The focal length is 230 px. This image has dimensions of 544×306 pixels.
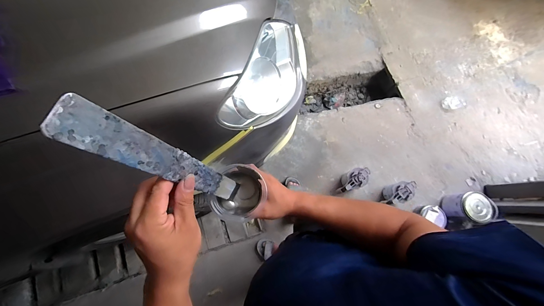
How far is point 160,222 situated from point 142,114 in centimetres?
69.7

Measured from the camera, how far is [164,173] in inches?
9.29

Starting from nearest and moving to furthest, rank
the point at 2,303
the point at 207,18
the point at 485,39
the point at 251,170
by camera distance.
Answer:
1. the point at 251,170
2. the point at 207,18
3. the point at 2,303
4. the point at 485,39

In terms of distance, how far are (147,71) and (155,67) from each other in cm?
3.2

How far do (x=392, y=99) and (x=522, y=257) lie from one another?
1450 millimetres

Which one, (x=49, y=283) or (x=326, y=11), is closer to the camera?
(x=49, y=283)

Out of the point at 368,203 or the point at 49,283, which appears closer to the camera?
the point at 368,203

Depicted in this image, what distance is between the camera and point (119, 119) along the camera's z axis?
7.02 inches

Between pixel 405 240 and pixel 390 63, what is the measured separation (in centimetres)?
150.3

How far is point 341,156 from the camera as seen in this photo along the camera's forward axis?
1.42 m

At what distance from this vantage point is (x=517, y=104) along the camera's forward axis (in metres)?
1.70

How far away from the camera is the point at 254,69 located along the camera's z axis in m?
0.76

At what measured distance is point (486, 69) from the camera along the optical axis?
65.96 inches

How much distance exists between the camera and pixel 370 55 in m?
1.55

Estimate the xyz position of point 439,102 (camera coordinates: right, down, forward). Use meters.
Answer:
(1.069, -0.321, 1.473)

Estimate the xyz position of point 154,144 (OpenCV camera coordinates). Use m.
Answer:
(-0.109, -0.007, 0.214)

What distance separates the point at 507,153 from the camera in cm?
154.0

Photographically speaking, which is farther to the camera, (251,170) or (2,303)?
(2,303)

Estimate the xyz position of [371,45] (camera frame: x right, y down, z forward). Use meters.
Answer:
(0.666, -0.724, 1.551)

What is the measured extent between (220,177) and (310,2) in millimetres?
1723

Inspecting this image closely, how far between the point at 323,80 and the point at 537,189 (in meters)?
1.27

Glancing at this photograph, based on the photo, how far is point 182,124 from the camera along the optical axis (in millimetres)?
899

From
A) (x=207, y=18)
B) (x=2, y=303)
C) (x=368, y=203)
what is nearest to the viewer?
(x=368, y=203)
